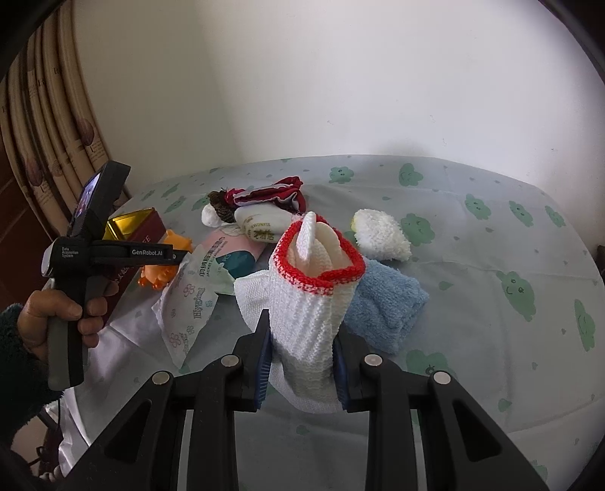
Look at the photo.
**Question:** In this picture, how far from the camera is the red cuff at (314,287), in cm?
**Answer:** 7.3 centimetres

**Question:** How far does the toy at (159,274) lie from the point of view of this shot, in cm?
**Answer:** 23.6 centimetres

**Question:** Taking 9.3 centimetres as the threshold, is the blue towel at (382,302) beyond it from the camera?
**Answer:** yes

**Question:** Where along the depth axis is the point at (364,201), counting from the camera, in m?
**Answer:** 0.323 metres

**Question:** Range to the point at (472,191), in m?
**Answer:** 0.298 metres

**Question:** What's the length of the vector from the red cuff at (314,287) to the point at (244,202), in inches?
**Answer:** 9.5 inches

